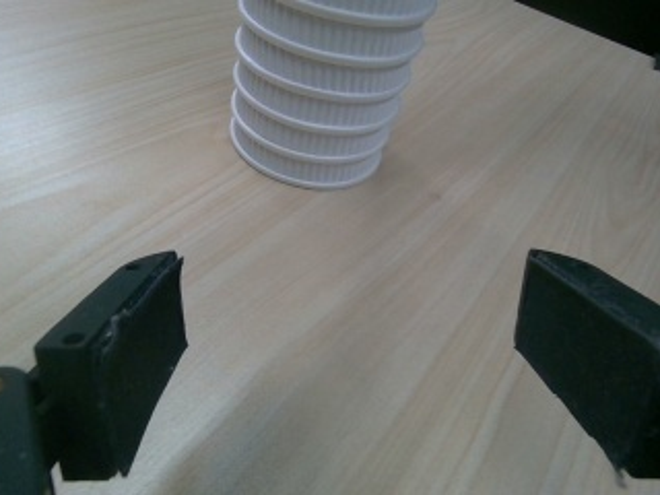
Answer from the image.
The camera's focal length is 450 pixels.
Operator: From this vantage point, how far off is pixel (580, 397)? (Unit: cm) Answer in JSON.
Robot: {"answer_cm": 8.0}
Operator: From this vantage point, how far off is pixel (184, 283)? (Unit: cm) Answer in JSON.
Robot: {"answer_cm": 15.9}
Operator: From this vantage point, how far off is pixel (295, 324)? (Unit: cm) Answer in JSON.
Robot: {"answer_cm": 15.7}
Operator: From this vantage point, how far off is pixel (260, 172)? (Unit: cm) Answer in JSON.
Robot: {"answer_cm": 20.7}
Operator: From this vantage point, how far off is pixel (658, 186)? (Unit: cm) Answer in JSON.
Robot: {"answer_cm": 28.2}
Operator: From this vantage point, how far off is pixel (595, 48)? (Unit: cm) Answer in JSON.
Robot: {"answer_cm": 44.9}
